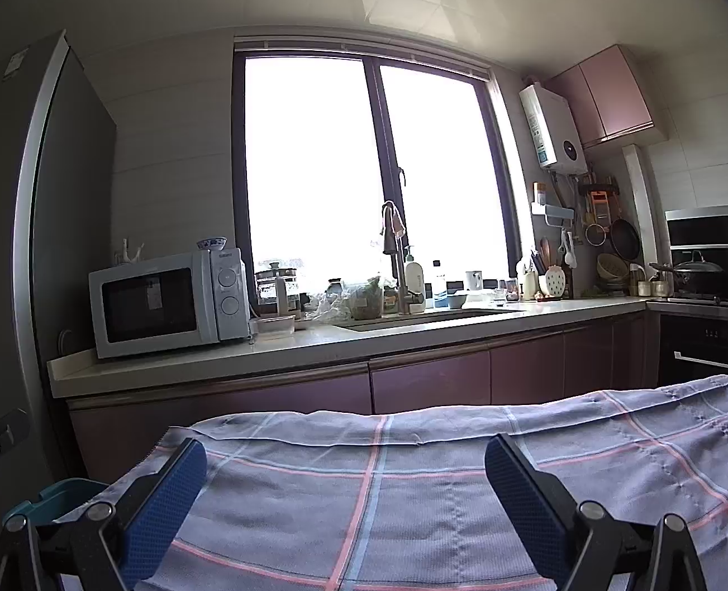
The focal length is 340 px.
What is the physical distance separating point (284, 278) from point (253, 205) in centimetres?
44.4

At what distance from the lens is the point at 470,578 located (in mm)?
156

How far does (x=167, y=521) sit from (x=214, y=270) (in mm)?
855

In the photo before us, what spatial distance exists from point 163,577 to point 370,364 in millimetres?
629

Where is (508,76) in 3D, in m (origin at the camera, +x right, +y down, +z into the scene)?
(0.920, -1.424, 1.713)

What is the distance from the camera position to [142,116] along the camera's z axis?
107.8cm

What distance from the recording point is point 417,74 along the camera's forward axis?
1.660 metres

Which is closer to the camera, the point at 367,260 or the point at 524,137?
the point at 367,260

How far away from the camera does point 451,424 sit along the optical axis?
396mm

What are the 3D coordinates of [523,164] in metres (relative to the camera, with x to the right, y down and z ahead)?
(0.892, -0.760, 1.682)

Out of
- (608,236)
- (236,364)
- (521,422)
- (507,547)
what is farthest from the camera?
(608,236)

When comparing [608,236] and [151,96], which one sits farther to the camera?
[608,236]

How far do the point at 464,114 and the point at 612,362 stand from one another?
1518 mm

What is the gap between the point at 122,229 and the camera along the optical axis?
1.057m

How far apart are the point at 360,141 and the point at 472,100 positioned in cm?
85.8

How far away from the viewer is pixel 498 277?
175.5 cm

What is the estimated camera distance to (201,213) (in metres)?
1.174

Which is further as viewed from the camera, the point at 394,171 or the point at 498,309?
the point at 394,171

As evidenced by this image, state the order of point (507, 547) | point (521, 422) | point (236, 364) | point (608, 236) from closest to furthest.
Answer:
point (507, 547)
point (521, 422)
point (236, 364)
point (608, 236)

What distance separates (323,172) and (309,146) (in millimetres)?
144

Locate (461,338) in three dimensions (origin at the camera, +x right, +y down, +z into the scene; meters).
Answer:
(0.246, 0.103, 0.833)

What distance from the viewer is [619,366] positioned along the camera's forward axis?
1131 millimetres

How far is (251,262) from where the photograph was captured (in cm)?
131.2
